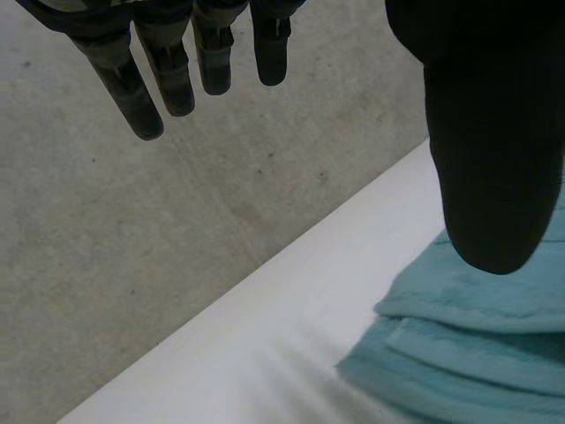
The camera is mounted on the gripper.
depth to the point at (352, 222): 59.3 cm.
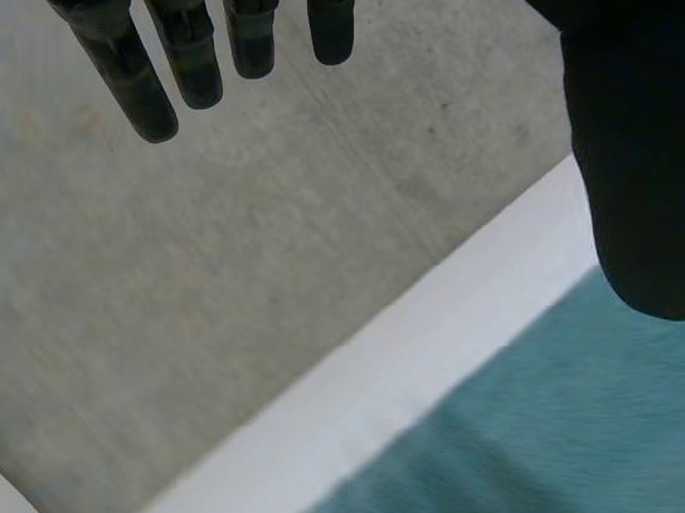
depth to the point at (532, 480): 26.3 cm.
